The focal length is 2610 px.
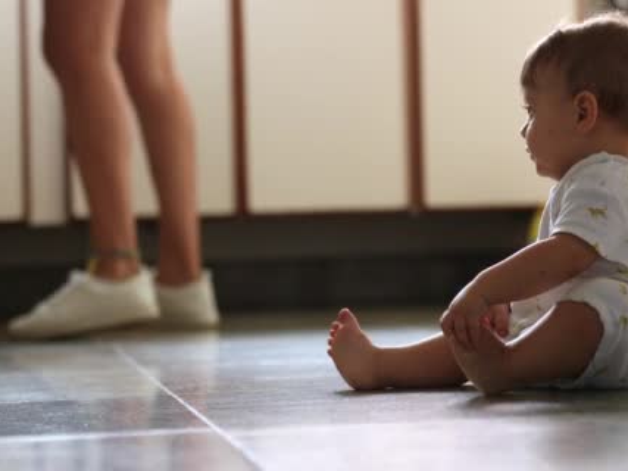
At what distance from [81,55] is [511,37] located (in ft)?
6.19

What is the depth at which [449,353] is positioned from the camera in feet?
8.40

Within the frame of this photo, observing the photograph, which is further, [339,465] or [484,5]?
[484,5]

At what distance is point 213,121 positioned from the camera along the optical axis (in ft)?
19.2

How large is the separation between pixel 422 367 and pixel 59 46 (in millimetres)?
1931

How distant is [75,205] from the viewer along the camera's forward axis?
5710 millimetres

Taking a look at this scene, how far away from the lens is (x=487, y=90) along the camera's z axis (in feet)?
19.7

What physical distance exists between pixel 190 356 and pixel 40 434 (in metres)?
1.45

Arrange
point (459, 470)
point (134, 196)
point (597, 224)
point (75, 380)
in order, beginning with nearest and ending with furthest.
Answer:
1. point (459, 470)
2. point (597, 224)
3. point (75, 380)
4. point (134, 196)

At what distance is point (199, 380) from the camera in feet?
9.32

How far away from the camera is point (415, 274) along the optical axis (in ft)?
21.1

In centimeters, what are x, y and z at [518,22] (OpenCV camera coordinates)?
(47, -49, 601)

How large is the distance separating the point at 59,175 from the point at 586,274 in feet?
11.3

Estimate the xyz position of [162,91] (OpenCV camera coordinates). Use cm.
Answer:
(-27, -25, 462)

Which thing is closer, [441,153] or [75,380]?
[75,380]

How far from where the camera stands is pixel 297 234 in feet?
20.8

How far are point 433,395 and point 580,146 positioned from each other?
11.2 inches

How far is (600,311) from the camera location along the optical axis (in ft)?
7.76

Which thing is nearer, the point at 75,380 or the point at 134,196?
the point at 75,380

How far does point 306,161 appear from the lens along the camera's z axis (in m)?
5.93

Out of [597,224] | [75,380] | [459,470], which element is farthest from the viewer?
[75,380]

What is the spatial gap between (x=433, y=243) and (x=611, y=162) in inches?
158

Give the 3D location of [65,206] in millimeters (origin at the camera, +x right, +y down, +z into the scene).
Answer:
(-550, -63, 5779)
